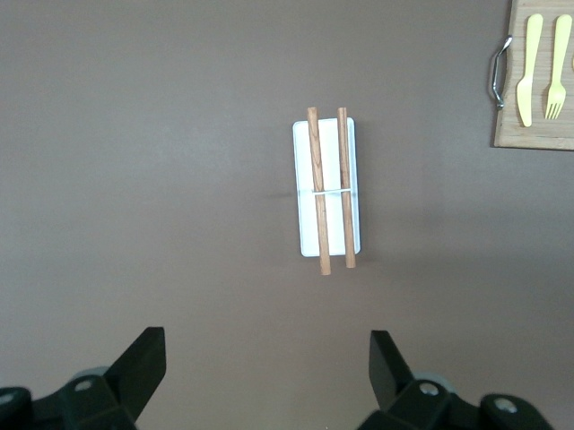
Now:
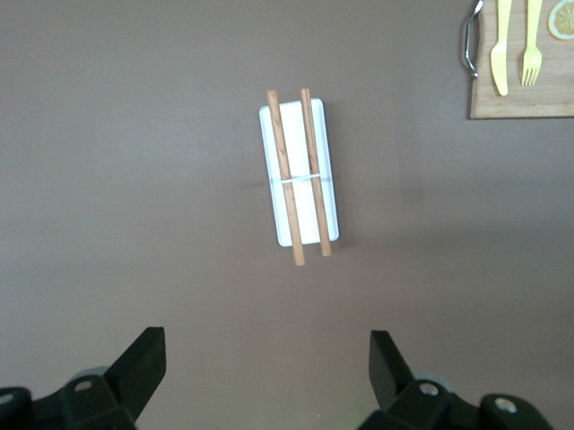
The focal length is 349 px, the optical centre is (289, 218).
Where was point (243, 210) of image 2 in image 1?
[269, 219]
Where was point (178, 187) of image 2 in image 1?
[207, 192]
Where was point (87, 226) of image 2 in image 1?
[116, 223]
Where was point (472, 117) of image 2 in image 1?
[495, 145]
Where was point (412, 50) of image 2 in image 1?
[441, 78]
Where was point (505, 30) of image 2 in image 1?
[532, 65]
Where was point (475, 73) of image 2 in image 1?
[501, 104]
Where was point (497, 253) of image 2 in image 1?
[512, 277]
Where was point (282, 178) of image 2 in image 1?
[316, 190]
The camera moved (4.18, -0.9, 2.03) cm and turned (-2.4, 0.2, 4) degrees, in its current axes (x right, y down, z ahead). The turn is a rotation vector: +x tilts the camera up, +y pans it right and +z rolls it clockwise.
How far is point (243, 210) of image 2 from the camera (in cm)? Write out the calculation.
Match in image 1: (269, 219)
Lens distortion: small
Corrected for the turn = (269, 219) rotated by (2.4, -0.2, -4) degrees = (267, 206)
Parallax in x = 267 - 243 = 24 px
Pixels from centre = 267 - 289 = -22 px
Depth = (focal length · move right - pixels from centre · move ahead) / parallax = (349 · 4.18 - (-22) · 2.03) / 24 = (1458.82 - (-44.66)) / 24 = 1503.48 / 24 = 62.6 cm
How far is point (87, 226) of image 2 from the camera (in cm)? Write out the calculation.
Match in image 1: (116, 223)
Lens distortion: small
Corrected for the turn = (116, 223) rotated by (2.4, -0.2, -4) degrees = (115, 221)
Parallax in x = 115 - 87 = 28 px
Pixels from centre = 115 - 289 = -174 px
Depth = (focal length · move right - pixels from centre · move ahead) / parallax = (349 · 4.18 - (-174) · 2.03) / 28 = (1458.82 - (-353.22)) / 28 = 1812.04 / 28 = 64.7 cm
